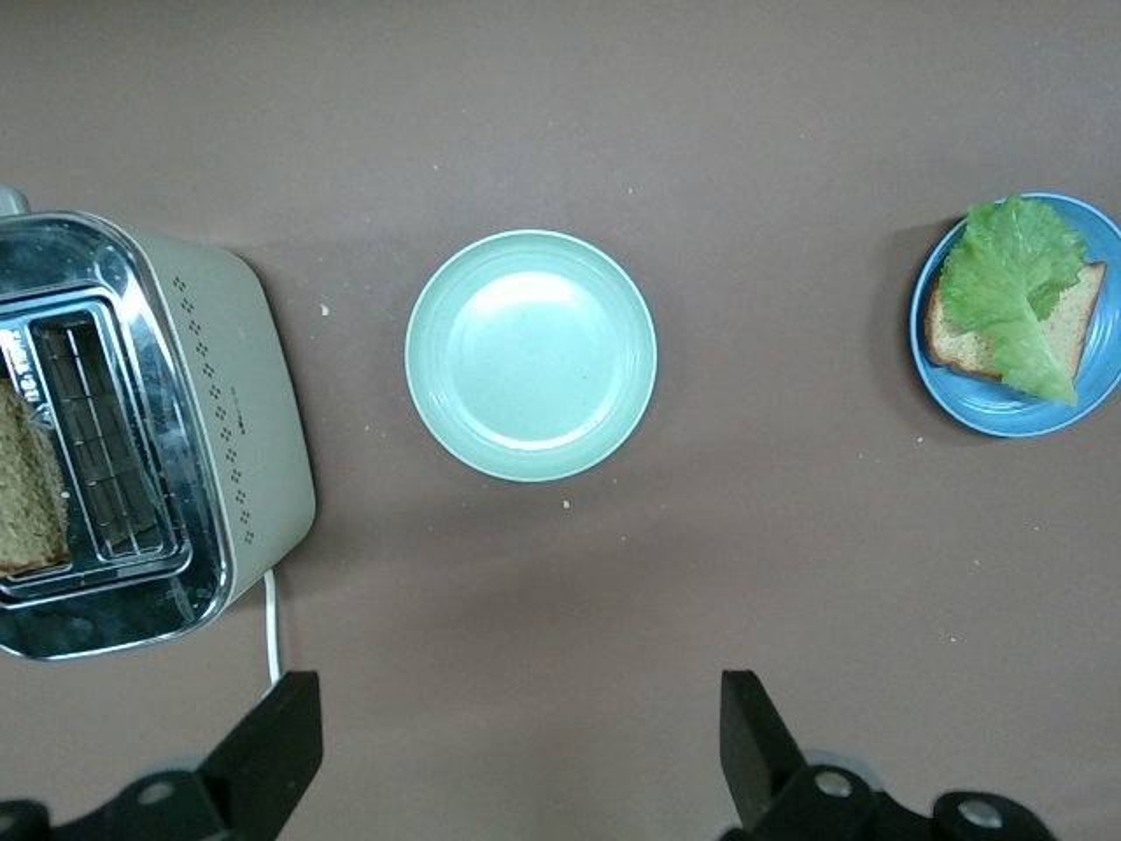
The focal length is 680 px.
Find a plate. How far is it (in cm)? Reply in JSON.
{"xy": [531, 349], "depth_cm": 55.4}
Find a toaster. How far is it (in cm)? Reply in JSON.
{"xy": [146, 367], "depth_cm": 37.0}
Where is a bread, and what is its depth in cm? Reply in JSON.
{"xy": [32, 491], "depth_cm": 37.7}
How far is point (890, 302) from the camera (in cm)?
56.9
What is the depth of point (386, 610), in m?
0.586
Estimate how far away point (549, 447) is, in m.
0.564
